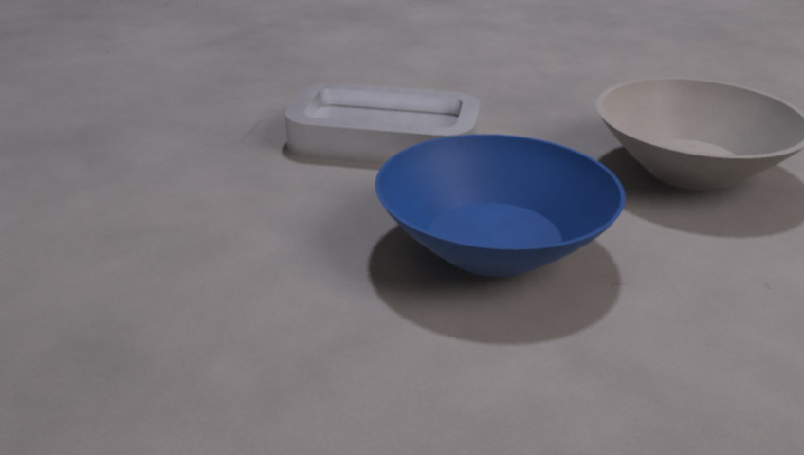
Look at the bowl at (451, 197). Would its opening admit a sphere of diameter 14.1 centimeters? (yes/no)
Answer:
No
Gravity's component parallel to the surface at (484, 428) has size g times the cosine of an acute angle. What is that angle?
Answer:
90 degrees
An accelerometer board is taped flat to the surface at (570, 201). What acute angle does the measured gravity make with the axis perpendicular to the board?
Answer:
46 degrees
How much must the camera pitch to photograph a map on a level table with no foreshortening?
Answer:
60 degrees
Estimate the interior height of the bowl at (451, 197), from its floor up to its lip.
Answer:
2.1 centimeters
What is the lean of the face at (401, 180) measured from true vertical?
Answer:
39 degrees
